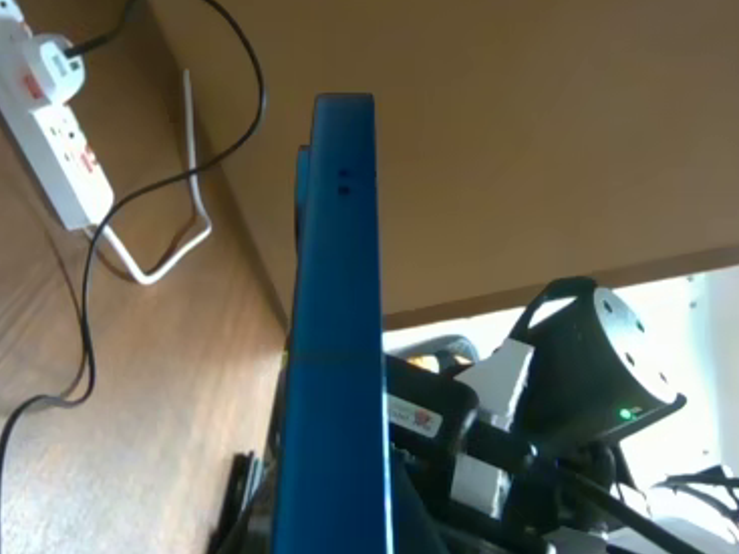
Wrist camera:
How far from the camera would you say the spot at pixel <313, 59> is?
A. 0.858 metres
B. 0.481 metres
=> A. 0.858 metres
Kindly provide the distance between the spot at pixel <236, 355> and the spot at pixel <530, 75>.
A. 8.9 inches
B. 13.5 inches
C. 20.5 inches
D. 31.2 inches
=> C. 20.5 inches
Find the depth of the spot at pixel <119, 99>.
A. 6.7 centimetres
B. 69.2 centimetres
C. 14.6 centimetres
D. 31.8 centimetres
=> B. 69.2 centimetres
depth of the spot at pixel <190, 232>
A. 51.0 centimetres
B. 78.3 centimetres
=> B. 78.3 centimetres
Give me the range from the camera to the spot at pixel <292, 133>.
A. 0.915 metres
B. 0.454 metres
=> A. 0.915 metres
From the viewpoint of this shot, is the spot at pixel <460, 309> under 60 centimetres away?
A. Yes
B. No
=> B. No
